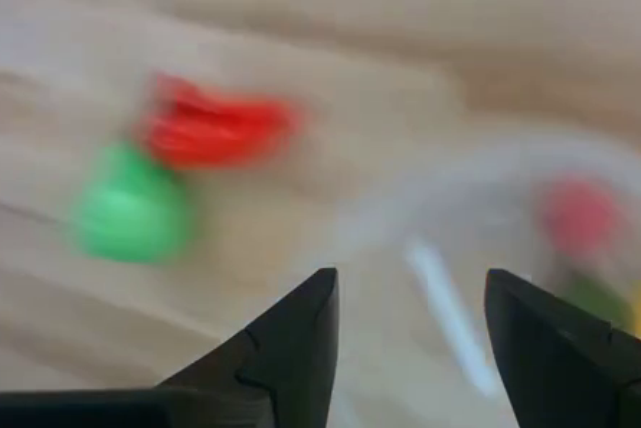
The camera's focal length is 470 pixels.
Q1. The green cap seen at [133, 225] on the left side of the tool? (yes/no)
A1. Yes

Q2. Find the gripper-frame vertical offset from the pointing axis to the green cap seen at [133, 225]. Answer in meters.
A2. Shift 0.031 m down.

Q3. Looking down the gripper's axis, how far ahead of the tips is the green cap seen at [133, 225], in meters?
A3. 0.116 m along the approach axis.

